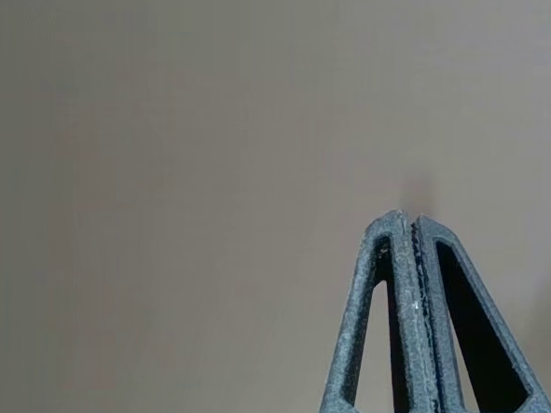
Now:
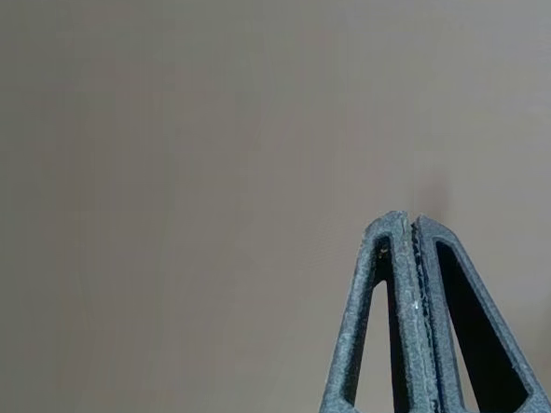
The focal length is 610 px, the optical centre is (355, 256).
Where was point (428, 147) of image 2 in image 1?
[416, 142]
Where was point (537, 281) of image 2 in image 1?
[525, 276]
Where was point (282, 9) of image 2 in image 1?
[271, 3]
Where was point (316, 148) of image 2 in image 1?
[305, 142]
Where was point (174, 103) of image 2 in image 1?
[164, 96]
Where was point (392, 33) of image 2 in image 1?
[380, 27]
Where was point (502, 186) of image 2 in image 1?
[489, 182]
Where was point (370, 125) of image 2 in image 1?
[359, 119]
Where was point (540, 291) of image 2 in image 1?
[527, 287]
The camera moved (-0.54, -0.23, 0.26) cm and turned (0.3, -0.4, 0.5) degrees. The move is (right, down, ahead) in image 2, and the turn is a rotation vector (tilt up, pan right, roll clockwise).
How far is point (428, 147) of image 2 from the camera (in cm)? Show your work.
In image 1: (416, 142)
Lens distortion: small
With the camera's turn undone = (416, 142) rotated by (-0.3, 0.4, -0.5) degrees = (419, 145)
Shift in x = 419 - 428 = -9 px, too small to triangulate
Depth ≈ 43.2 cm
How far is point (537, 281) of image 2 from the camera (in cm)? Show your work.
In image 1: (525, 276)
Lens distortion: small
With the camera's turn undone = (525, 276) rotated by (-0.3, 0.4, -0.5) degrees = (530, 278)
Shift in x = 530 - 537 = -7 px, too small to triangulate
Depth ≈ 52.0 cm
